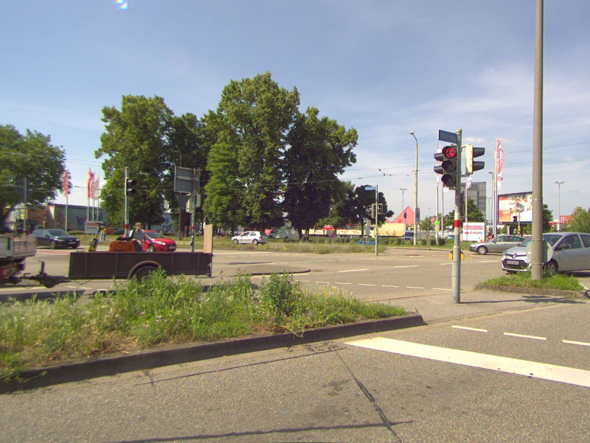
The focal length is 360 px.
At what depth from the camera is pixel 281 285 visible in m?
9.63

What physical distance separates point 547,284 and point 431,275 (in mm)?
3499

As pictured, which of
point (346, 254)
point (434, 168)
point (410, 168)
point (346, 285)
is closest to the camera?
point (434, 168)

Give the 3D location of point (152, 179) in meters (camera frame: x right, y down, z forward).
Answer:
(-22.27, -6.31, 57.73)

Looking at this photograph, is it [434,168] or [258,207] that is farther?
[258,207]

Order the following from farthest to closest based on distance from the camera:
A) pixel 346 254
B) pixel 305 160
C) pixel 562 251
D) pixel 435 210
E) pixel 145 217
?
1. pixel 145 217
2. pixel 305 160
3. pixel 435 210
4. pixel 346 254
5. pixel 562 251

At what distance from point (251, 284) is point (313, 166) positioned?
4009 centimetres

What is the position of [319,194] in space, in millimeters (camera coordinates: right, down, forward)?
(3647, -3829, 53165)

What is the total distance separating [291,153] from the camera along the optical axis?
50777 millimetres

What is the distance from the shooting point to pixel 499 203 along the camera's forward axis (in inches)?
1400

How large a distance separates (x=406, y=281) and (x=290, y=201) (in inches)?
1698

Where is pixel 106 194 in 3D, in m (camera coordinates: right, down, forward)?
(-32.50, -4.44, 64.07)

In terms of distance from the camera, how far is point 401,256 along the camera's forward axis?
19903mm

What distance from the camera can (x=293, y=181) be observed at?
159 ft

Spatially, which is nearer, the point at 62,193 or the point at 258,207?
the point at 258,207

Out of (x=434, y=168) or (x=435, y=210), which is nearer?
(x=434, y=168)

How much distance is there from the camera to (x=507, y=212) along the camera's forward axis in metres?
34.6

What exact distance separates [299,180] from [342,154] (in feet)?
24.3

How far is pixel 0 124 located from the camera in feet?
250

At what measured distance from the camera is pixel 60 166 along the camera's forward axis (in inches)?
3128

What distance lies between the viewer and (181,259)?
28.7 feet

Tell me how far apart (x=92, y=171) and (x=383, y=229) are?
5826 cm

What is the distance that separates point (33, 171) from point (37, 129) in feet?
36.5
